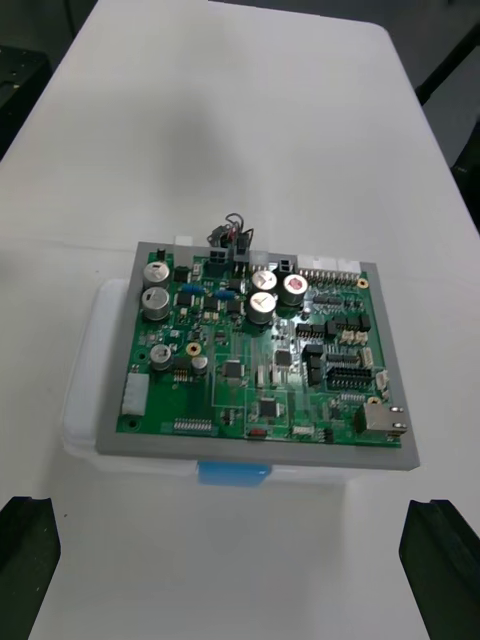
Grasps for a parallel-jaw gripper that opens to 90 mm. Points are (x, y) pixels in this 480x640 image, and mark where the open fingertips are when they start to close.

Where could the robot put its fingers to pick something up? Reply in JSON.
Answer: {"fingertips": [[108, 393], [165, 400]]}

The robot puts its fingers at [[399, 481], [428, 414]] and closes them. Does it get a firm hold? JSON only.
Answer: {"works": false, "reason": "misses"}

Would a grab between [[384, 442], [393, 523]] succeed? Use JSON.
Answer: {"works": false, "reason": "misses"}

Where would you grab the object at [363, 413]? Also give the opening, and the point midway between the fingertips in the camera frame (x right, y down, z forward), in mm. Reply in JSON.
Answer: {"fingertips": [[373, 394], [382, 454]], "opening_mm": 38, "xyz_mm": [88, 63, 241]}

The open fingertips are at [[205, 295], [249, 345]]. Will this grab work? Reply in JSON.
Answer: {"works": false, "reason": "misses"}

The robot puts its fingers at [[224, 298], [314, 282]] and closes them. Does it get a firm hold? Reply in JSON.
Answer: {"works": true}

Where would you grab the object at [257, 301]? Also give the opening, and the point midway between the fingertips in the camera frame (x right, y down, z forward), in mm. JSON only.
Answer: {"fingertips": [[226, 325], [312, 275]], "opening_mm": 80, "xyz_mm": [27, -16, 283]}

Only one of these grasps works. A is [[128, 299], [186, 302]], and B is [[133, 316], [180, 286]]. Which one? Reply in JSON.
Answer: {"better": "A", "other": "blocked"}

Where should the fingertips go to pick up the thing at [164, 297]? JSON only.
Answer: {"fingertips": [[112, 296], [203, 318]]}

